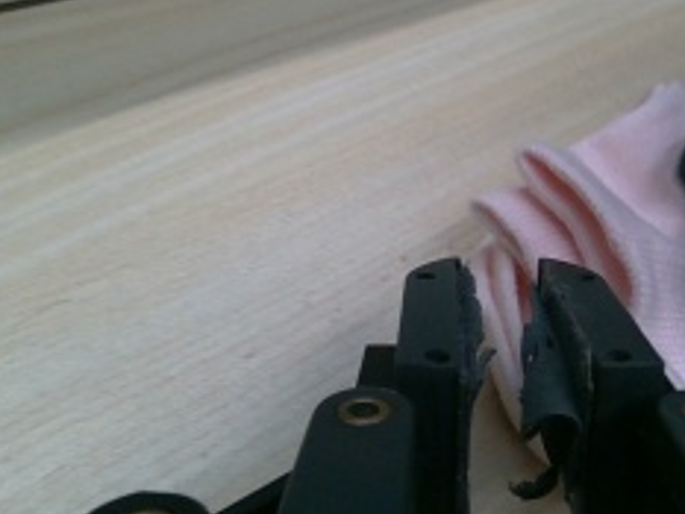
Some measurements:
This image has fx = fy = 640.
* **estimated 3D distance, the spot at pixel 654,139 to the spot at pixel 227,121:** 0.10 m.
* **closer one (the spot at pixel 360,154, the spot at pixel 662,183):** The spot at pixel 662,183.
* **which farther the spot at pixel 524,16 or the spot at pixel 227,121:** The spot at pixel 524,16.
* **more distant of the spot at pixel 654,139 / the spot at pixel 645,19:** The spot at pixel 645,19.
